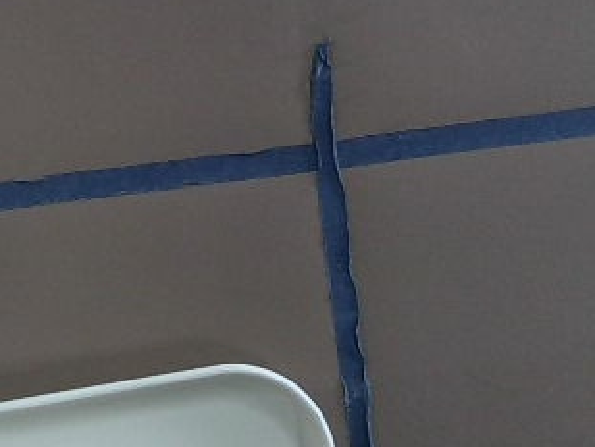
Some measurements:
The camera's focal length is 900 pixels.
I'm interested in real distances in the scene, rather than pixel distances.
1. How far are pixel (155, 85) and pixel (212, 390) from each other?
about 4.2 inches
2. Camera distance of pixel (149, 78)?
about 12.0 inches
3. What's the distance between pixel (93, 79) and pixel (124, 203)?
about 1.7 inches
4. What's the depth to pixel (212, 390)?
about 12.1 inches
